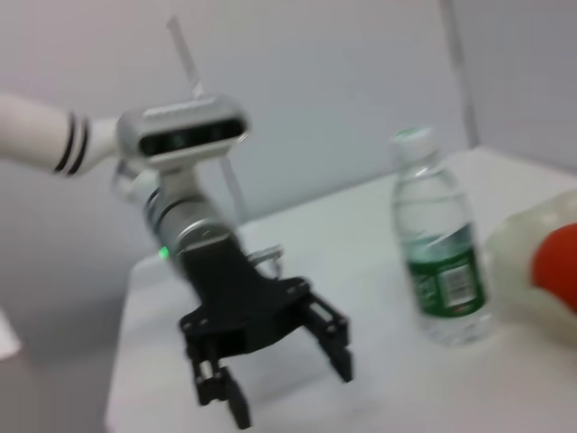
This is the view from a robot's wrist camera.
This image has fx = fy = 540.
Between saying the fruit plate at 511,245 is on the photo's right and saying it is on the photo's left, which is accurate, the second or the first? the first
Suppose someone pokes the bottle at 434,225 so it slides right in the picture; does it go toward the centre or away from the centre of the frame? away from the centre
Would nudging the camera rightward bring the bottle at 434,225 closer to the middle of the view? yes
